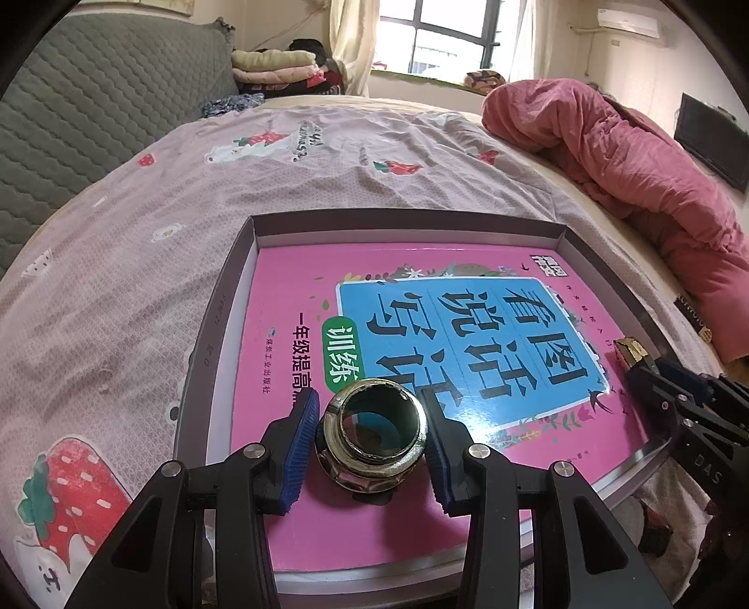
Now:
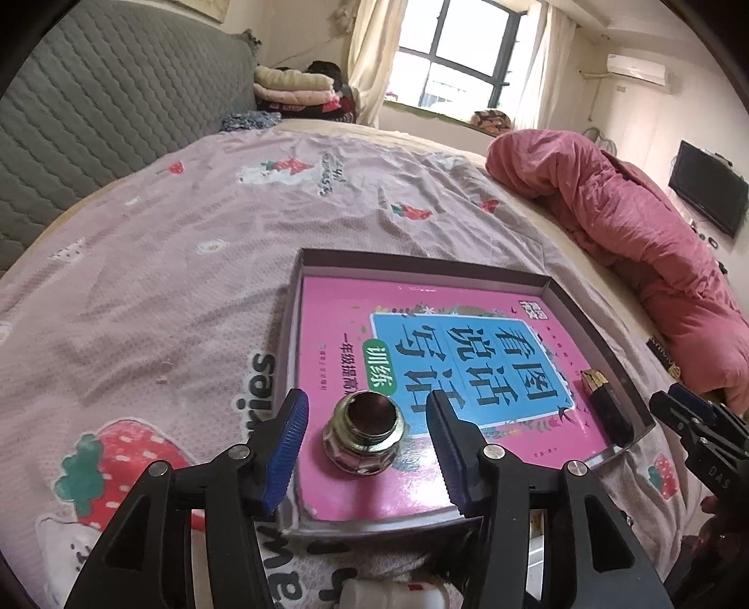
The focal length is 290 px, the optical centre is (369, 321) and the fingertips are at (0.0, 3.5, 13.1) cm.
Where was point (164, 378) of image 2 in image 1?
[105, 387]
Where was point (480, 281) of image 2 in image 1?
[481, 234]
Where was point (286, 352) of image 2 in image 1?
[220, 345]
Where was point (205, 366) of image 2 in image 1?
[141, 369]
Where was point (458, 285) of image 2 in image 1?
[454, 240]
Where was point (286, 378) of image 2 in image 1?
[215, 380]
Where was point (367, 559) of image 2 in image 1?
out of view
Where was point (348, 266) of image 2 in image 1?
[312, 230]
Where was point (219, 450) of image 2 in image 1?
[150, 470]
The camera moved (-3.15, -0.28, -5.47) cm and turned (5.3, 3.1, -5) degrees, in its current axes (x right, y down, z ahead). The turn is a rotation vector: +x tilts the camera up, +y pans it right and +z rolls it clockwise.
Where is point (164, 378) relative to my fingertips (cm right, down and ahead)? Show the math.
Match in image 1: (105, 387)
Lens distortion: too large to triangulate
Depth ~ 15.9 cm
Right of the camera ~ -14.1 cm
Down from the camera ~ 3.9 cm
From the fingertips = (right, down, depth) - fingertips = (-14.1, 3.9, 15.9) - (0.0, 3.5, 13.1) = (-14.1, 0.4, 2.8) cm
Between the fingers? no
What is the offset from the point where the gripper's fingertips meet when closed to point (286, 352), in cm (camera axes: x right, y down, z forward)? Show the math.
Match in image 1: (220, 345)
Lens distortion: too large to triangulate
Depth ~ 17.3 cm
Right of the camera ~ -5.1 cm
Down from the camera ~ 1.9 cm
From the fingertips = (right, down, depth) - fingertips = (-5.1, 1.9, 17.3) - (0.0, 3.5, 13.1) = (-5.1, -1.6, 4.2) cm
Between the fingers? no
